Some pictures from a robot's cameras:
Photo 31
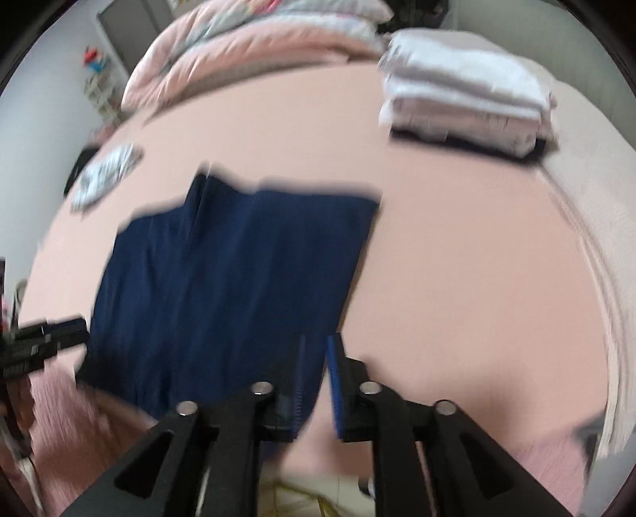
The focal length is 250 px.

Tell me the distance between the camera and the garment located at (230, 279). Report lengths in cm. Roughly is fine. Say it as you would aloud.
twenty-four centimetres
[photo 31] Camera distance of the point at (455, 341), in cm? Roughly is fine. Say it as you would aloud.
eighteen centimetres
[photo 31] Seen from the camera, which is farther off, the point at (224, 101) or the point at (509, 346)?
the point at (224, 101)
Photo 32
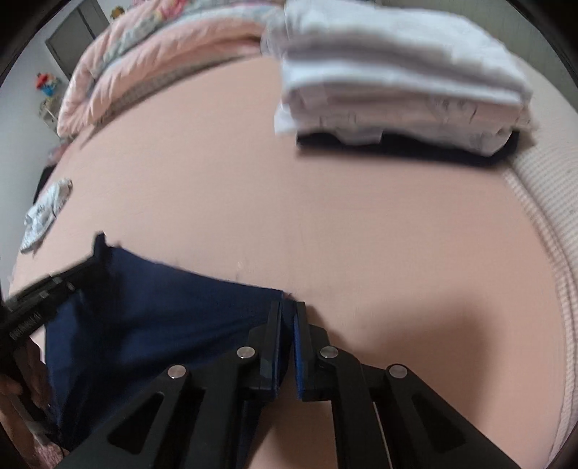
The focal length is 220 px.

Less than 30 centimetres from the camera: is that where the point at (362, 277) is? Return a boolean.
true
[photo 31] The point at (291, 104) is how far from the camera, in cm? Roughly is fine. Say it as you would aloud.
forty-two centimetres
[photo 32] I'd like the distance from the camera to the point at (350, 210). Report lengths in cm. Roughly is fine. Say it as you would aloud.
seventeen centimetres
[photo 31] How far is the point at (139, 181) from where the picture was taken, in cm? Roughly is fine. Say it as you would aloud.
forty-four centimetres
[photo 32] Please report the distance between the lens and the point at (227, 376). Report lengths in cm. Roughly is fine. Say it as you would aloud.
seven centimetres
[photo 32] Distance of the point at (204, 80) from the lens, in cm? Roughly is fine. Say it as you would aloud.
forty-one centimetres
